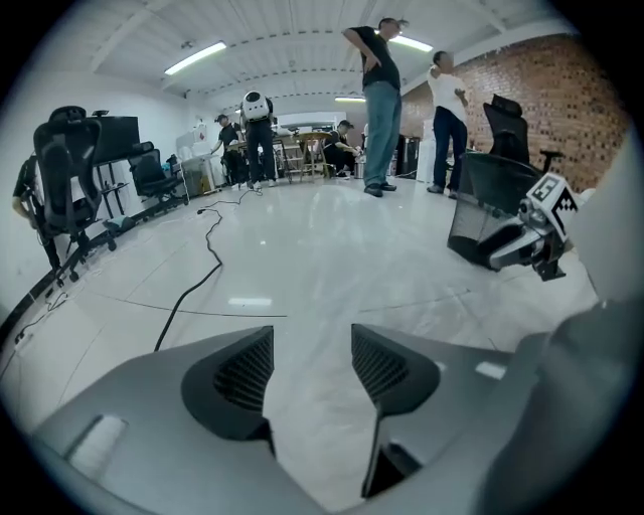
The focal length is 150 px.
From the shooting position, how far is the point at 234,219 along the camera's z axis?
749mm

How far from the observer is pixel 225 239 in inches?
20.62

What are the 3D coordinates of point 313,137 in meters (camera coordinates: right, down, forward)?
(-0.063, -1.745, 1.908)

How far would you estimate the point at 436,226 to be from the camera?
53.2cm

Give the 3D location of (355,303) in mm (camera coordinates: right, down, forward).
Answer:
(65, 82, 249)

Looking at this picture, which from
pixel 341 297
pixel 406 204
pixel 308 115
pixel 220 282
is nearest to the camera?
pixel 341 297

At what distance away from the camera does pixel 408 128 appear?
9.933 ft

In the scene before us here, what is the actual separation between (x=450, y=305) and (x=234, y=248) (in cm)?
56.9

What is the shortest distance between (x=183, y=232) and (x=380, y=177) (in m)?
1.36

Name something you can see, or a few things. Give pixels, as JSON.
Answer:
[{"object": "wastebasket", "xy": [482, 207]}]

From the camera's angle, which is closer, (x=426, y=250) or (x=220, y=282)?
(x=220, y=282)

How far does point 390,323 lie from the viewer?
0.684 feet

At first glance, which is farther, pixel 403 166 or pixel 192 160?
pixel 403 166

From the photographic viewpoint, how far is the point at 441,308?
0.712 feet

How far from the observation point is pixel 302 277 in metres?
0.32

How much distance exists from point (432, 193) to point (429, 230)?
125.3 centimetres

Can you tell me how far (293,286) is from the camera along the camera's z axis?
29.6cm

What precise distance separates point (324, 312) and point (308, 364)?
87 millimetres
